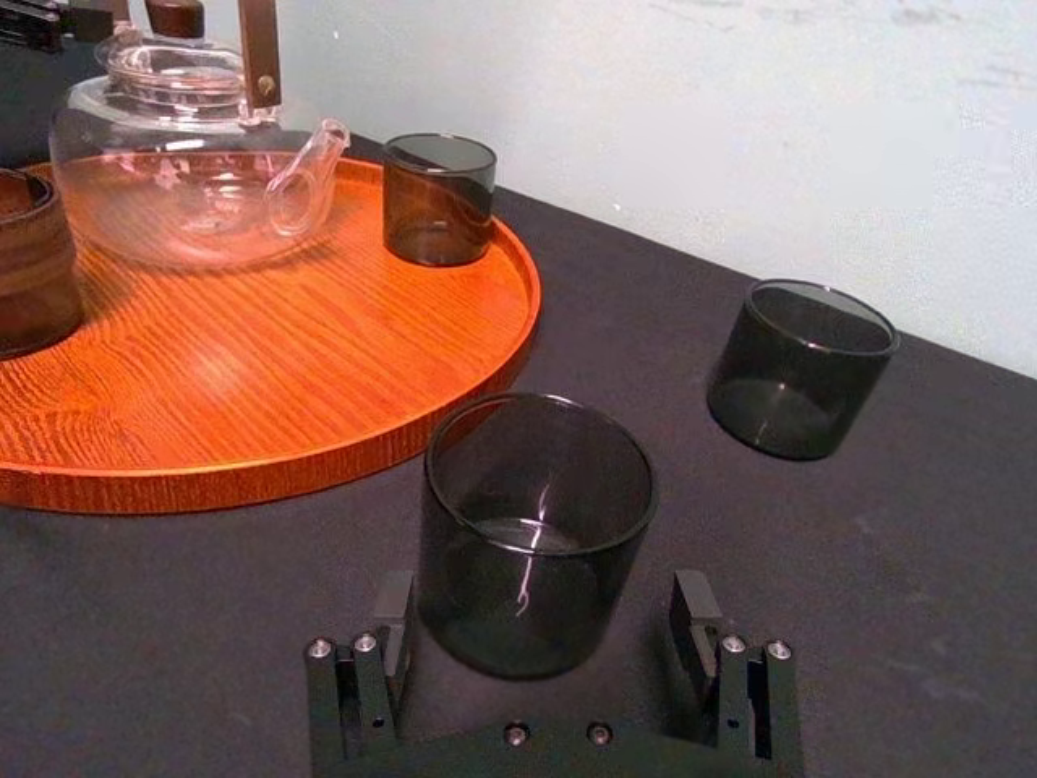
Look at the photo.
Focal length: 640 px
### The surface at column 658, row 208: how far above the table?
Its height is 2.0 cm.

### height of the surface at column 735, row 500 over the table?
It's 0.0 cm up.

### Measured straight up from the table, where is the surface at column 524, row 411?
Its height is 5.0 cm.

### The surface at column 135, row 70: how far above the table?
It's 9.8 cm up.

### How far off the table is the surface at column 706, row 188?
It's 4.5 cm up.

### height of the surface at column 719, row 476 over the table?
Its height is 0.0 cm.

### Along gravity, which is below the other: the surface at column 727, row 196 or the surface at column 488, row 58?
It's the surface at column 727, row 196.

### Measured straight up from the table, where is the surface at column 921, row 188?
It's 8.2 cm up.

